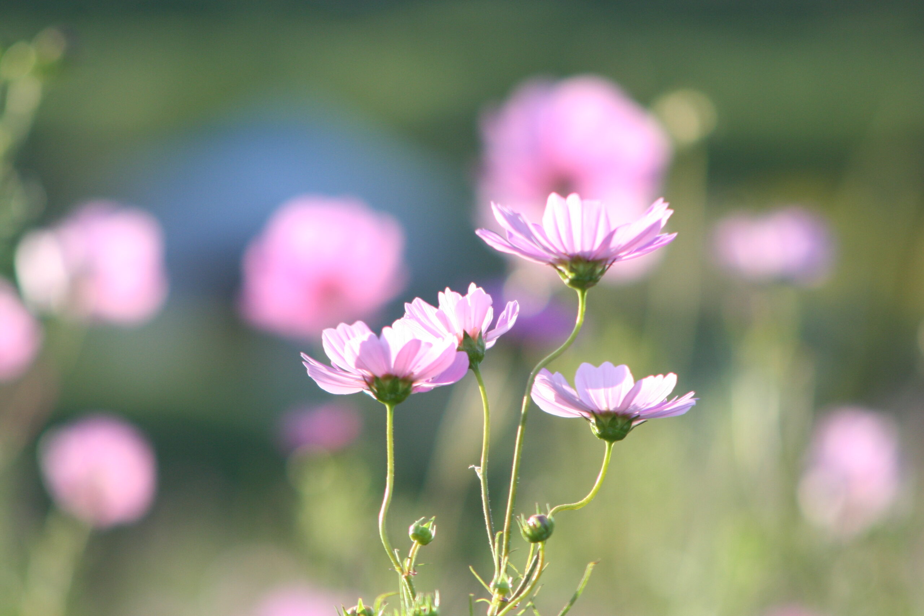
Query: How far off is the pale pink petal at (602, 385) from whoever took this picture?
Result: The range from the camera to the pale pink petal at (602, 385) is 49.2 centimetres.
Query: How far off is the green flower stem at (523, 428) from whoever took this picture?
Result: The range from the camera to the green flower stem at (523, 428) is 45.6 centimetres.
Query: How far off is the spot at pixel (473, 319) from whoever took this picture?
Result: The range from the camera to the spot at pixel (473, 319) is 49.0 centimetres.
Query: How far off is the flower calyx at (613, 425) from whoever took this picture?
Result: The range from the camera to the flower calyx at (613, 425) is 49.2 centimetres.
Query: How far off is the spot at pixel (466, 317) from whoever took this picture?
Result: The range from the camera to the spot at pixel (466, 317) is 48.8 centimetres.
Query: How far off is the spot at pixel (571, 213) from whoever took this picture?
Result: The range from the camera to the spot at pixel (571, 213) is 51.5 centimetres.
